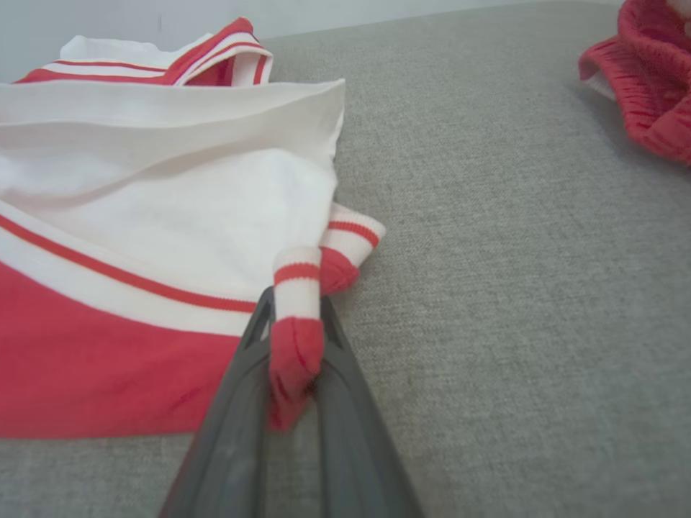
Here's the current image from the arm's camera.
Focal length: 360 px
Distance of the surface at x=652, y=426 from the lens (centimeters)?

8.8 centimeters

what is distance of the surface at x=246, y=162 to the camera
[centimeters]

13.4 centimeters

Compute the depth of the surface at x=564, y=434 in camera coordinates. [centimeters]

8.7 centimeters

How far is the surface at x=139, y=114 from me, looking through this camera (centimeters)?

12.5 centimeters

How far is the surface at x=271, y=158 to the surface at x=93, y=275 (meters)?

0.074 meters

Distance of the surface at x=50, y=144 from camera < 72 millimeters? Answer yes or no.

no

